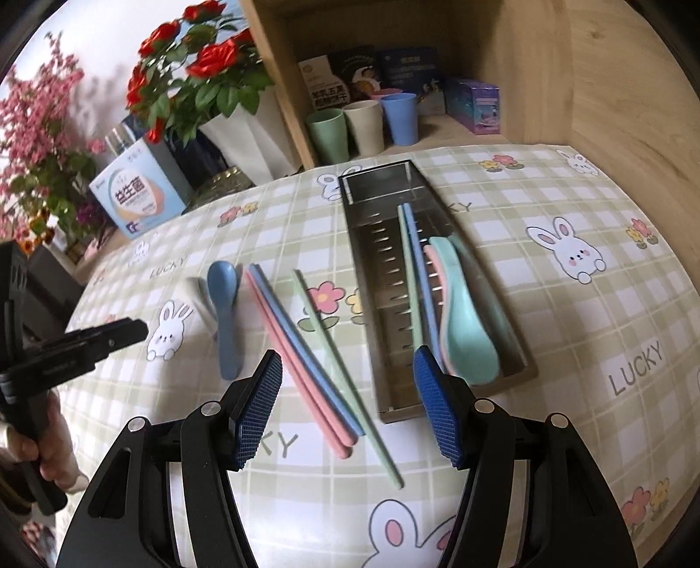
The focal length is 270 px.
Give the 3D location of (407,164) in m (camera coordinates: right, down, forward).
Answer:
(0.077, -0.157, 0.305)

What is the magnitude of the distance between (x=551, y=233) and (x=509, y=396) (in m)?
0.195

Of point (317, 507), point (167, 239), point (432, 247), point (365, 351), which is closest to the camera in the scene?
point (317, 507)

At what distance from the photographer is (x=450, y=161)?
14.44 inches

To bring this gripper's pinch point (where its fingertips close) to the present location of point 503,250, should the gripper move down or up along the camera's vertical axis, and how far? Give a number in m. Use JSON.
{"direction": "up", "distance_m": 0.076}

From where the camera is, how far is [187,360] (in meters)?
0.247

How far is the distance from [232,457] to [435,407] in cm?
6.9

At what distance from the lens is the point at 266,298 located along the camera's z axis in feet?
0.877

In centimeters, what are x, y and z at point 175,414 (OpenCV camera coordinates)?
(-16.8, 12.3, 20.8)

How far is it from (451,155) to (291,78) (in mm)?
312

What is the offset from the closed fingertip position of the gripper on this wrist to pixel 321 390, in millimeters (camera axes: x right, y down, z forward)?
(-19, 39, 64)

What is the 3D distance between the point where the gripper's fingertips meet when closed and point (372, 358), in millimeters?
34

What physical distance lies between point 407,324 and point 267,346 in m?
0.124

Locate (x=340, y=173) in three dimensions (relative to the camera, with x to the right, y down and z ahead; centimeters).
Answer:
(-0.8, -19.0, 41.1)

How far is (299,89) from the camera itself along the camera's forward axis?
421 mm

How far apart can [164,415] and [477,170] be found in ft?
1.650

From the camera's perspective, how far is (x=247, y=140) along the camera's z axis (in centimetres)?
40.1

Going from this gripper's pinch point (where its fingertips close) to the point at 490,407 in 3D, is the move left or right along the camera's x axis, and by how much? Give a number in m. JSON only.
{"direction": "right", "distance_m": 0.045}

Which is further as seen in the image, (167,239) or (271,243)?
(167,239)

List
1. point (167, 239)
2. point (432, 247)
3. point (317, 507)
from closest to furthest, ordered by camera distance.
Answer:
1. point (317, 507)
2. point (432, 247)
3. point (167, 239)

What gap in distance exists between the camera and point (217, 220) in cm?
42.7

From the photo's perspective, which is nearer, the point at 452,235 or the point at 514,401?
the point at 514,401

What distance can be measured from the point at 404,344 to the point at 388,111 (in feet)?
1.459

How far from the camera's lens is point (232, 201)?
459mm

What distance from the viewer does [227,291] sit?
286mm

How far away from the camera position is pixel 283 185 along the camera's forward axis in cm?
43.7

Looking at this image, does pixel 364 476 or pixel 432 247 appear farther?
pixel 432 247
